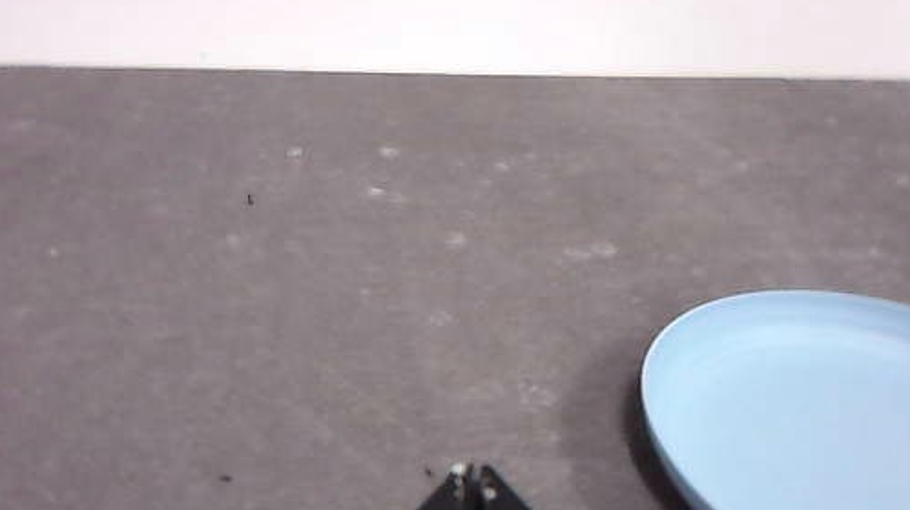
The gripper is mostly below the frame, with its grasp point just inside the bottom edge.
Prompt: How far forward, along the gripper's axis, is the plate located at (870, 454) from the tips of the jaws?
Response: 18.2 cm

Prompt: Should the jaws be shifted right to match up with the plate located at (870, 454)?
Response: yes

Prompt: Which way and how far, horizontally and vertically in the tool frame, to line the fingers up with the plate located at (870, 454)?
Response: right 16.0 cm; down 9.4 cm

